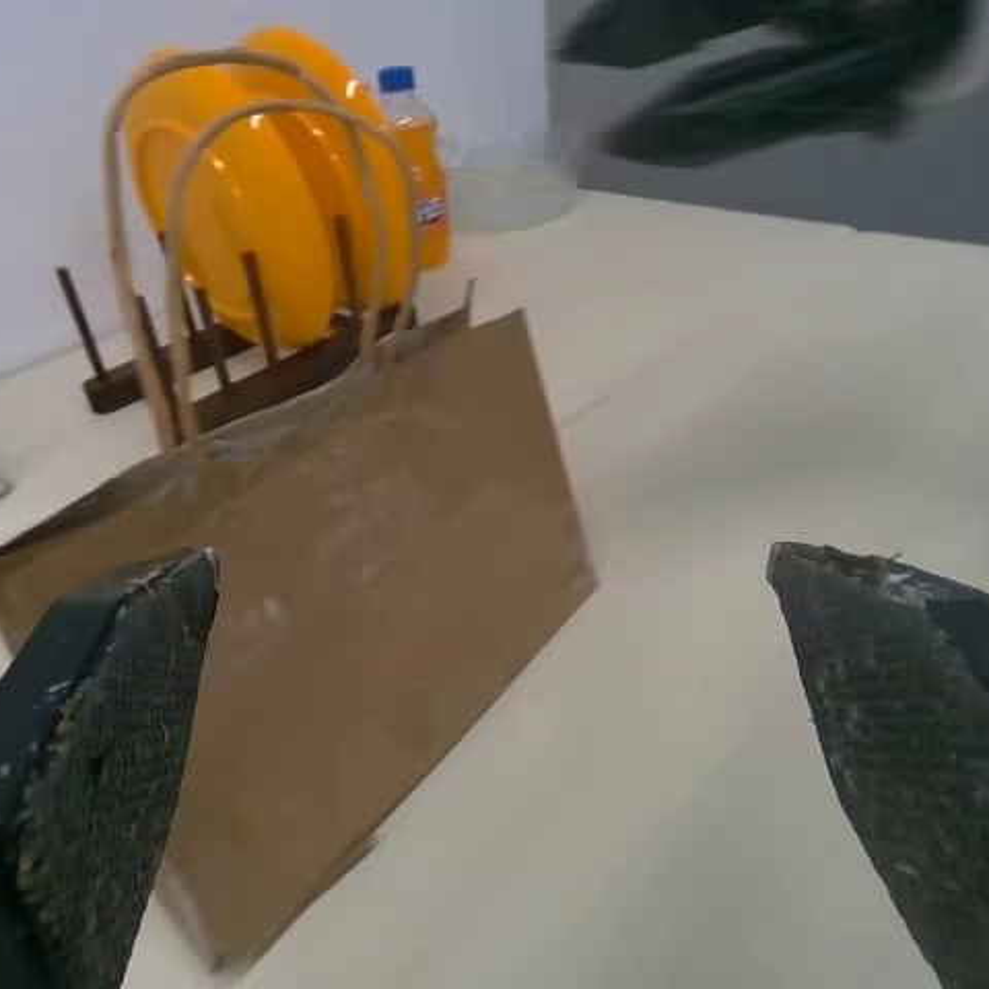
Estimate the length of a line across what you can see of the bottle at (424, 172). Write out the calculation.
Actual size ≈ 14.9 cm
Opposite edges: (397, 67), (446, 256)
Apparent size = √((446 − 397)² + (256 − 67)²) = 195 px
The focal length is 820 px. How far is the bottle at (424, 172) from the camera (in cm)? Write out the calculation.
Depth = focal length × actual size ÷ apparent size = 820 × 14.9 ÷ 195 = 62.7 cm
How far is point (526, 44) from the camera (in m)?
0.821
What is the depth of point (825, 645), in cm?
9.0
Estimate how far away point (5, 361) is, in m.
0.611
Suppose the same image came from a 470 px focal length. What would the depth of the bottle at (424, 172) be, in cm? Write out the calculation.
Depth = focal length × actual size ÷ apparent size = 470 × 14.9 ÷ 195 = 35.9 cm
